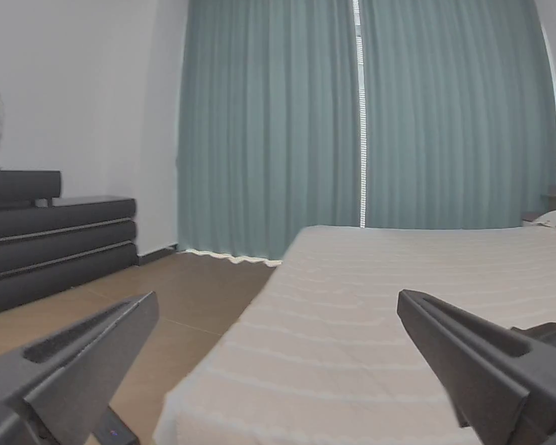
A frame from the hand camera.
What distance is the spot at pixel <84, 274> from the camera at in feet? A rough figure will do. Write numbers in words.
five feet
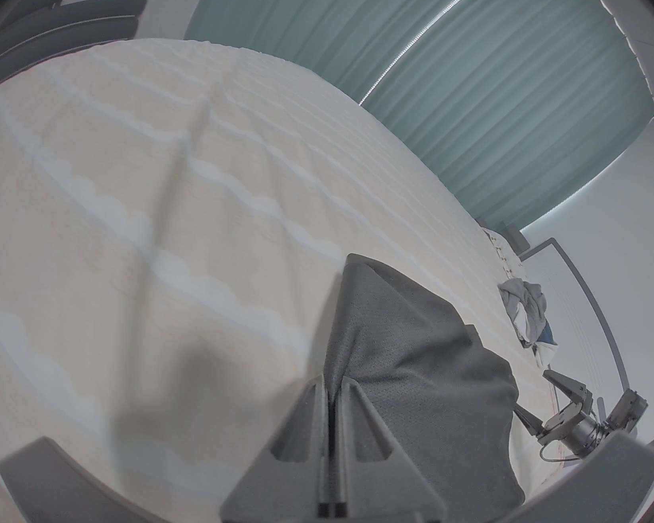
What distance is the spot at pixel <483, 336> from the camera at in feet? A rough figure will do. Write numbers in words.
one foot
